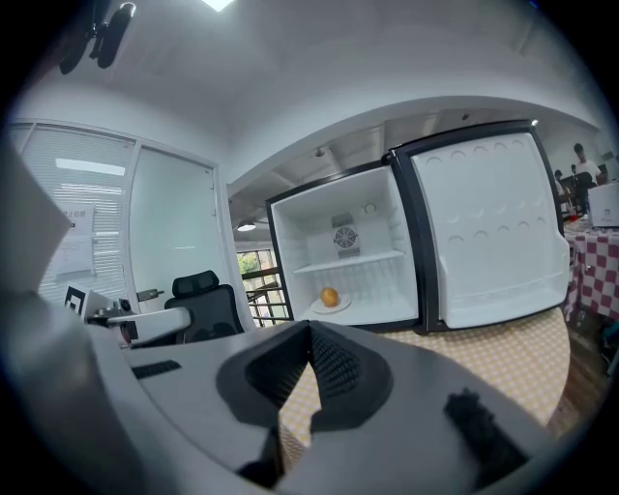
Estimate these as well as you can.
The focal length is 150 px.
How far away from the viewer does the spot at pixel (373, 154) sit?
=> Estimated at 300.7 centimeters.
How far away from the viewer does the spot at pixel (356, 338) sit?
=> Estimated at 7.3 centimeters.
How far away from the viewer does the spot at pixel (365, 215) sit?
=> Estimated at 55.5 centimeters.
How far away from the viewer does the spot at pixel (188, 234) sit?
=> Estimated at 116.9 centimeters.
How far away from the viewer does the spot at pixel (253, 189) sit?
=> Estimated at 366.4 centimeters.
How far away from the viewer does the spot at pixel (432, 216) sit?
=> Estimated at 24.6 centimeters.
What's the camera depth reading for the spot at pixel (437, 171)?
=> Roughly 22.6 centimeters from the viewpoint.
